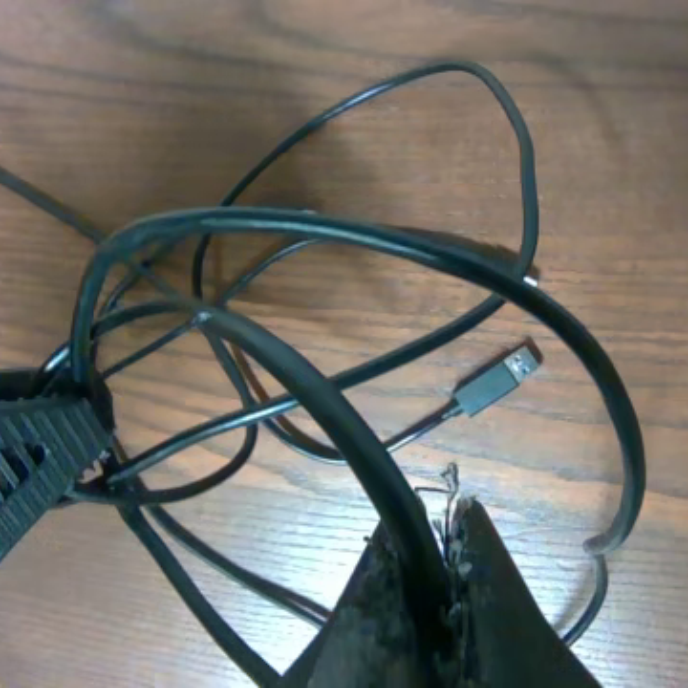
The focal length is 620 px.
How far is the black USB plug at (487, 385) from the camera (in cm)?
28.1
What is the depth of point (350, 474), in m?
0.30
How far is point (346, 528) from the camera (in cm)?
29.8
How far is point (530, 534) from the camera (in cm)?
28.0
